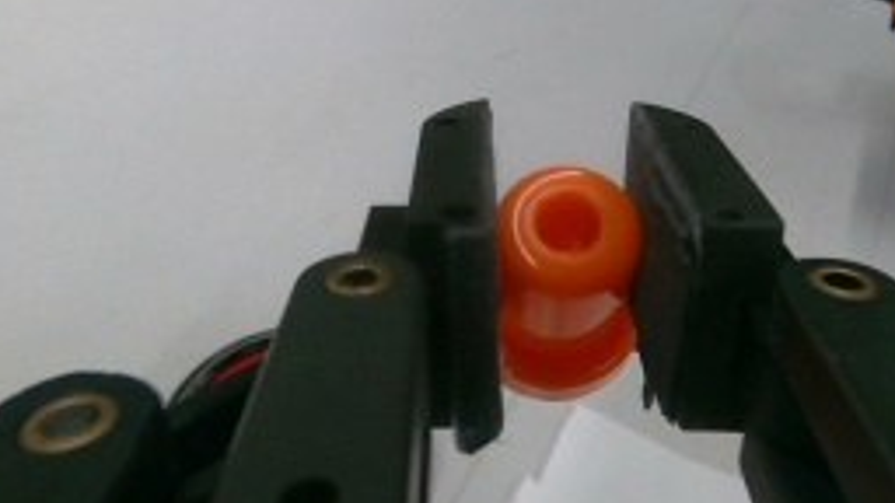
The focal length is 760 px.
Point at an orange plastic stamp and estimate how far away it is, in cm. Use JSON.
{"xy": [564, 214], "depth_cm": 10.0}
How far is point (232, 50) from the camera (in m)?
0.321
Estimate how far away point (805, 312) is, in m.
0.070
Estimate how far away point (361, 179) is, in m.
0.280
